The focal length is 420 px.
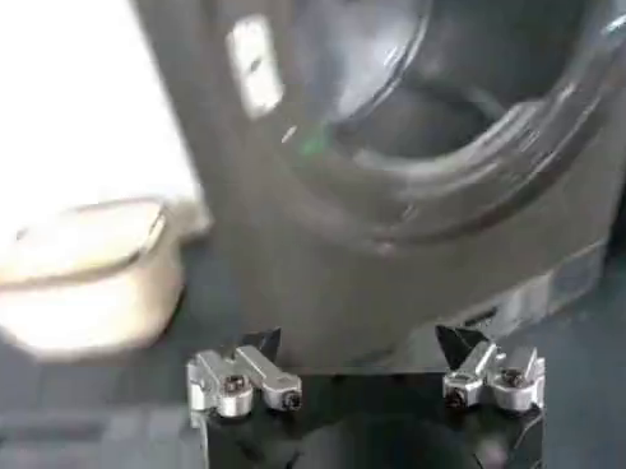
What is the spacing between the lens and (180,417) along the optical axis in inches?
19.89

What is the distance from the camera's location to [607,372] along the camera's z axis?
0.649 meters

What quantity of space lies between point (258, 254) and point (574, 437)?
0.529m

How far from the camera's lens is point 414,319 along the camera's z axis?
2.183 feet

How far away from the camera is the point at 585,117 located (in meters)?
0.546

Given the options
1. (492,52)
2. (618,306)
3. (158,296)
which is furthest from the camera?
(158,296)

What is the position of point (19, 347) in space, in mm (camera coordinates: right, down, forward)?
(-705, 273, 1062)

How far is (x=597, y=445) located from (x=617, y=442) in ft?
0.095

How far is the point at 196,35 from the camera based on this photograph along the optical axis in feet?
1.254

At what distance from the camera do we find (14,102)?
103.1cm

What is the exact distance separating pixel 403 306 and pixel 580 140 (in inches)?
13.88

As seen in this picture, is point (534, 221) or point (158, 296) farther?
point (158, 296)

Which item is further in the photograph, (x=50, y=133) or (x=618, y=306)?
(x=50, y=133)

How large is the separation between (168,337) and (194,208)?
1.451 ft

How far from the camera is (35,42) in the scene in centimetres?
98.1

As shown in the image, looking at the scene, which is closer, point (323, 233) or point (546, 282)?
point (323, 233)

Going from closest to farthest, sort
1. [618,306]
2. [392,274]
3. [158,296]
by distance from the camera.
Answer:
1. [392,274]
2. [618,306]
3. [158,296]

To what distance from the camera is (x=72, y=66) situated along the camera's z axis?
1023mm

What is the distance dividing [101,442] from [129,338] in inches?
17.59

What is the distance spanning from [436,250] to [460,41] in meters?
0.282

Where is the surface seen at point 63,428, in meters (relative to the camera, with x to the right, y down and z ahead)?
(-0.311, 0.244, 0.545)

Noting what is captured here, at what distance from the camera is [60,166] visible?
1.124 meters

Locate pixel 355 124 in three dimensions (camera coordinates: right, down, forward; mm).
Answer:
(52, -133, 508)
